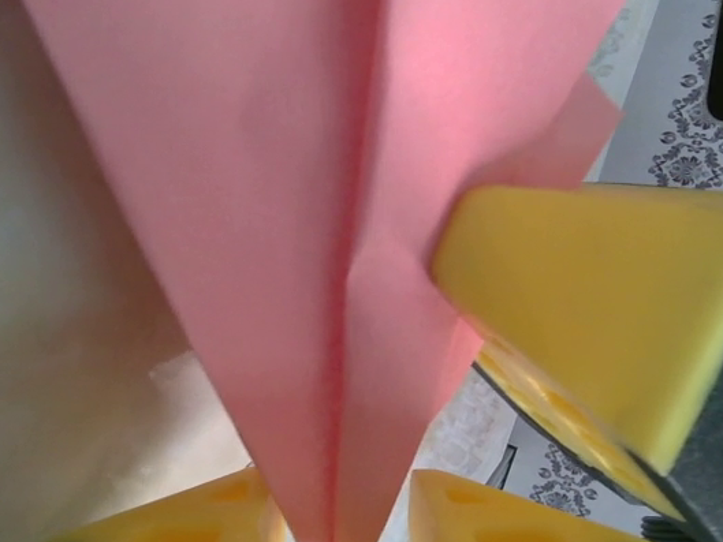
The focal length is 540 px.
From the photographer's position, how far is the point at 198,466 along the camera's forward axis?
0.107m

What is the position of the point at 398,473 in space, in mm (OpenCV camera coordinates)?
(6, 31, 81)

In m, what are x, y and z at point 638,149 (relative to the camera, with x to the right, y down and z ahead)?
(0.306, -0.134, 0.607)

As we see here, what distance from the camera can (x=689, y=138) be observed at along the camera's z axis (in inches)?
23.09

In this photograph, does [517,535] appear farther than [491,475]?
No

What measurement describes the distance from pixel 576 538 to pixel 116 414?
6.9 centimetres

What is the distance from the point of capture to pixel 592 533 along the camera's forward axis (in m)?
0.066

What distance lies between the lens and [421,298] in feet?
0.214

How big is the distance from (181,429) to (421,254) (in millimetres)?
63

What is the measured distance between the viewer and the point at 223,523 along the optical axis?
6.8 cm

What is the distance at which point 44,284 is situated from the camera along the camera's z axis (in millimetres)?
66

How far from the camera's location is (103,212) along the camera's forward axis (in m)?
0.071

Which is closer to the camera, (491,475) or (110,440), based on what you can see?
(110,440)

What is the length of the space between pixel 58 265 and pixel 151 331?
21 mm

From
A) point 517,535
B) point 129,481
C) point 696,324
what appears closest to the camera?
point 696,324

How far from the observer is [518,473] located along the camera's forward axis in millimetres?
692

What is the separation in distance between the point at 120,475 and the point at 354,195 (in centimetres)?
6.6

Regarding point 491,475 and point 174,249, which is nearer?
point 174,249

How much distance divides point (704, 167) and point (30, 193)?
665 mm

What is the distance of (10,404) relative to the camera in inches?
2.63

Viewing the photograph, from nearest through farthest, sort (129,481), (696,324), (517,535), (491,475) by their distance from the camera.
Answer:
(696,324), (517,535), (129,481), (491,475)

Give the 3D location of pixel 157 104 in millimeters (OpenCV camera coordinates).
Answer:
(-18, -15, 48)

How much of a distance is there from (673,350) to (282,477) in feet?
0.167
